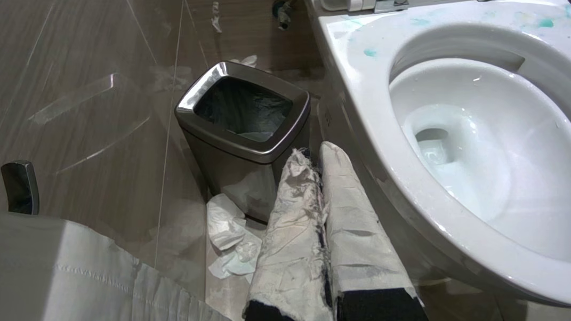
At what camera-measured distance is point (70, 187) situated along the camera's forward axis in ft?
1.108

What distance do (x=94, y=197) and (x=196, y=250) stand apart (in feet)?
1.277

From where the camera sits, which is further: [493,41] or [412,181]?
[493,41]

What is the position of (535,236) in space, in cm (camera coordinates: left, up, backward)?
(-34.5, -10.5, -47.3)

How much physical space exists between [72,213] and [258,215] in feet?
1.653

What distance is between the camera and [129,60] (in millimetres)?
517

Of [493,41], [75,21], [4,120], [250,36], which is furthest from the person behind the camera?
[250,36]

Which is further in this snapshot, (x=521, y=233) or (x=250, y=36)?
(x=250, y=36)

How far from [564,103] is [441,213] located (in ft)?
1.069

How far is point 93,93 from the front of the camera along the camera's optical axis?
397mm

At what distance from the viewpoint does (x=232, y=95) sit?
73.9cm

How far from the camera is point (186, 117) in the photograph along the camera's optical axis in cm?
64.8

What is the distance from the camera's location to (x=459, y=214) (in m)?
0.382

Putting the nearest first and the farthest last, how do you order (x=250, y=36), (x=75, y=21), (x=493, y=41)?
(x=75, y=21)
(x=493, y=41)
(x=250, y=36)

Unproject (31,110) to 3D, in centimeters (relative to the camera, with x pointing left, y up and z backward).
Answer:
(21.8, 4.3, -29.4)

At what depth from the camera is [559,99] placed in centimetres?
54.1

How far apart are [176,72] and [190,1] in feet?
0.884

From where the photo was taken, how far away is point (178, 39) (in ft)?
2.660

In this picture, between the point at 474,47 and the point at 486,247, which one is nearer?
the point at 486,247

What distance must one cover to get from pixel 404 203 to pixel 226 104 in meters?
0.464

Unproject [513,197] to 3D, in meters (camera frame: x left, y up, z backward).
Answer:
(-0.356, -0.058, -0.540)

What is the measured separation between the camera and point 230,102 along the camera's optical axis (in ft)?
2.458

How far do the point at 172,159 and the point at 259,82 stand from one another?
0.228m
